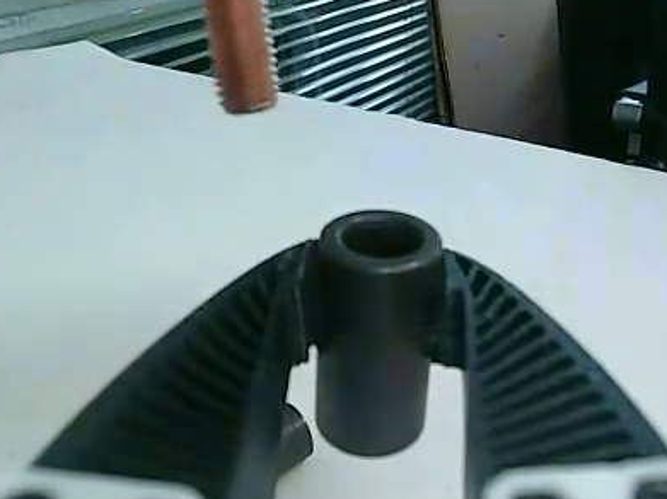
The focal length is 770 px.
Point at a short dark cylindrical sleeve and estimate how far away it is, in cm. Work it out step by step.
Position in the image: (376, 344)
Endpoints: (380, 212), (380, 455)
Size in the image = 455 − 212 = 243 px
True size ≈ 4.1 cm
Distance = focal length × true size ÷ size in the image = 770 × 4.1 ÷ 243 = 13.0 cm
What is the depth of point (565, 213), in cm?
39.7
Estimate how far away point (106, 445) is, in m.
0.083
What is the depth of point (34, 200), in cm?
41.7
